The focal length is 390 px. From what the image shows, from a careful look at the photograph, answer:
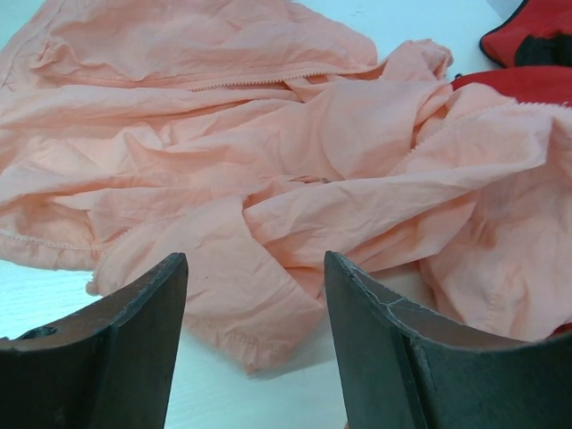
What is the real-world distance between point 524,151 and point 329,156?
13.6cm

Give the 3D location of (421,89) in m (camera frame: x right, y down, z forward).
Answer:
(0.106, -0.098, 0.311)

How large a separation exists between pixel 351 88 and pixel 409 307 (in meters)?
0.27

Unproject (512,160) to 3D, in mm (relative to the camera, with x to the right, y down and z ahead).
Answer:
(121, -29, 216)

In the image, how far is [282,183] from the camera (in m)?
0.30

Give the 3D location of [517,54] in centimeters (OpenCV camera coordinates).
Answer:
(27.2, -18.9, 47.2)

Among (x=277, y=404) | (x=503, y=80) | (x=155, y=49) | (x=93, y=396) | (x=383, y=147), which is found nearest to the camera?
(x=93, y=396)

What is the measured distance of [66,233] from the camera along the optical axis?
0.28 metres

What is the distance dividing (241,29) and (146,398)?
1.197 ft

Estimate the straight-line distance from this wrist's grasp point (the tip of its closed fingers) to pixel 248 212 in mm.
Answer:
94

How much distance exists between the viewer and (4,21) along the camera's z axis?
0.39 meters

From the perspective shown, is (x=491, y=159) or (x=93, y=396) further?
(x=491, y=159)

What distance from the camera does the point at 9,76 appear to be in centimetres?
33.8

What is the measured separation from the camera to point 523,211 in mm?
268

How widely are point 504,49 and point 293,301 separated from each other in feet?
1.53

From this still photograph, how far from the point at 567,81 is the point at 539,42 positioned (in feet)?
0.46

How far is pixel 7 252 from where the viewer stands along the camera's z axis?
10.37 inches

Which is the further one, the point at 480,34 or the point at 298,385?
the point at 480,34

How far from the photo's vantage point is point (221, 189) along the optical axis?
31.5 centimetres

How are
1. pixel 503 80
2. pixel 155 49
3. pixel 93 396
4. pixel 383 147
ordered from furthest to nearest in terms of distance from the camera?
pixel 503 80 → pixel 155 49 → pixel 383 147 → pixel 93 396

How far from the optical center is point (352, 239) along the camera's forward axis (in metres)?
0.23

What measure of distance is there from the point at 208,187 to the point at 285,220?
0.358 feet

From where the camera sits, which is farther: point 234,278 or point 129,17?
point 129,17

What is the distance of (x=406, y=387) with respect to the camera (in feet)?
0.23

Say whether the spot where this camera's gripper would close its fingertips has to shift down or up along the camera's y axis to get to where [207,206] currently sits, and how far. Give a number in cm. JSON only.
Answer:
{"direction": "up", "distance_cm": 2.2}

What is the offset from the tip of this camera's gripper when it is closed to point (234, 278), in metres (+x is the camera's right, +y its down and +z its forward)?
(-0.018, 0.020, 0.077)

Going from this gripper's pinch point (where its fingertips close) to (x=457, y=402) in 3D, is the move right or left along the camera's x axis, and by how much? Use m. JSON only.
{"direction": "right", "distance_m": 0.037}
